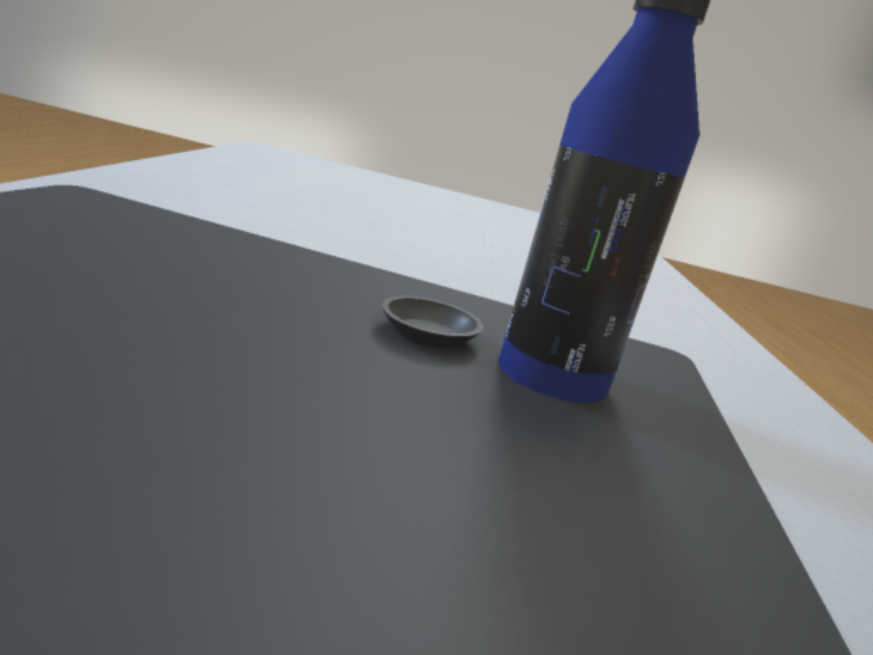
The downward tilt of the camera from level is 19°.
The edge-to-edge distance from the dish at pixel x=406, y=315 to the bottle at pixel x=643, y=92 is 12 mm.
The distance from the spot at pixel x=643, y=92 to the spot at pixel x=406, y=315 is 162 mm.
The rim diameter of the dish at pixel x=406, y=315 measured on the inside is 48 mm.
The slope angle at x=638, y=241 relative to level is 90°.
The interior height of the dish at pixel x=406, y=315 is 9 mm.
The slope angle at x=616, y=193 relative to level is 90°.
